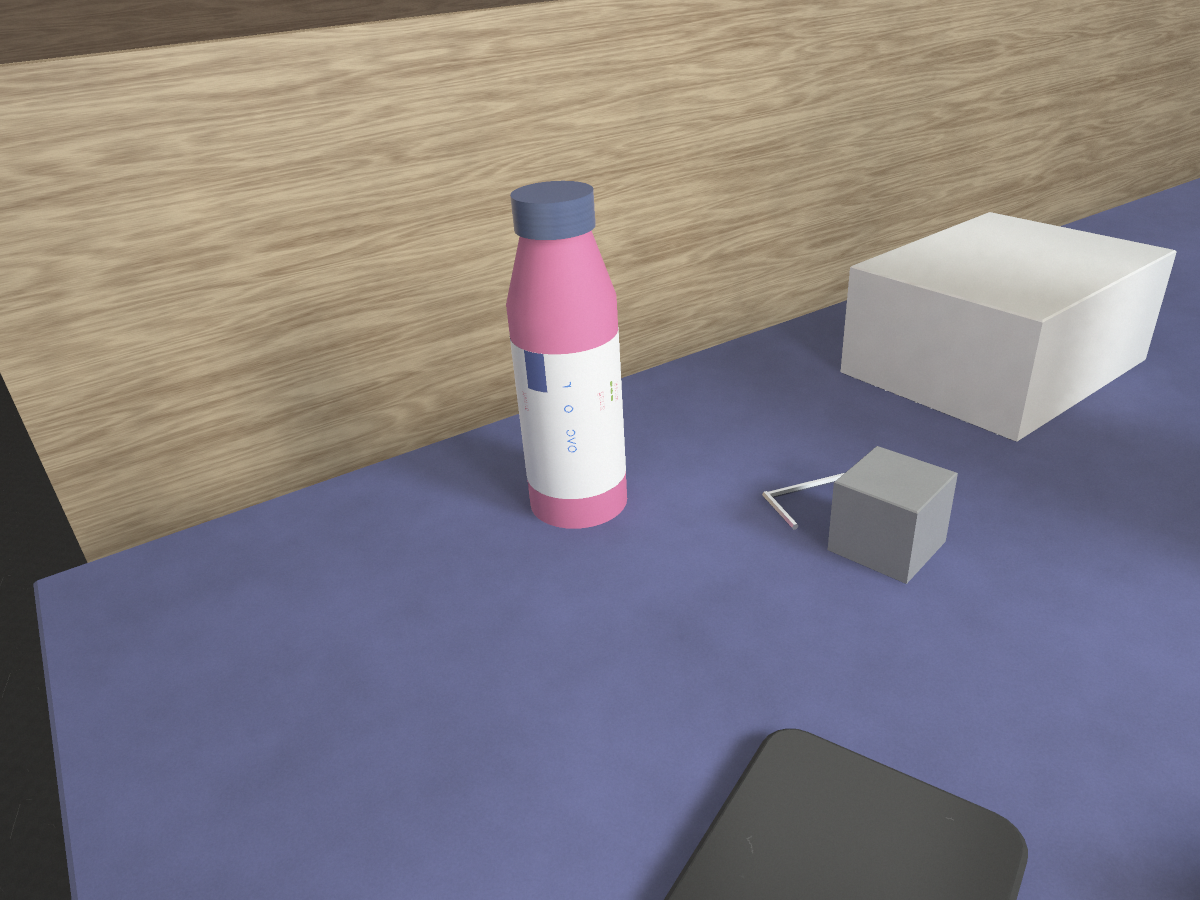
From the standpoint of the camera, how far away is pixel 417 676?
0.980ft

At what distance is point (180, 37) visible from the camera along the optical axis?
97.83 inches

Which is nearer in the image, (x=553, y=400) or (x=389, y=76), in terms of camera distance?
(x=553, y=400)

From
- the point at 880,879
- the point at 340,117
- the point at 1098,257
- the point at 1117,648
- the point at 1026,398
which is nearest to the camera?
the point at 880,879

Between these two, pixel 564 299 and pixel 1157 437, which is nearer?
pixel 564 299

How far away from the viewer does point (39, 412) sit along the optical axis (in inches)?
24.67

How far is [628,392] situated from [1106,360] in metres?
0.237

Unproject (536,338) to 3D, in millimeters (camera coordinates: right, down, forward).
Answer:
(-23, -41, 324)

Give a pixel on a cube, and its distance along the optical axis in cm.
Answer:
(891, 513), 31.5 cm

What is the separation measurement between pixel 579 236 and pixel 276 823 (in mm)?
212

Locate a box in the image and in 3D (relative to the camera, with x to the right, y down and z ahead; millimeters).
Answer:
[1003, 319], at (177, -57, 385)

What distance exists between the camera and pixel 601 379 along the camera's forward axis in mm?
336

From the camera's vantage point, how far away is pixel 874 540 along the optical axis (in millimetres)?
325

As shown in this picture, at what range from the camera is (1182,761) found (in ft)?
0.826

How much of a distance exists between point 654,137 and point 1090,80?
69.5 cm

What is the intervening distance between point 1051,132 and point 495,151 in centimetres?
80.1

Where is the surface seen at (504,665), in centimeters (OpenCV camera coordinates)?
(-3.3, 7.4, 30.1)

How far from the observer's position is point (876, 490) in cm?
32.0

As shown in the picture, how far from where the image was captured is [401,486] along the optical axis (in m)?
0.402
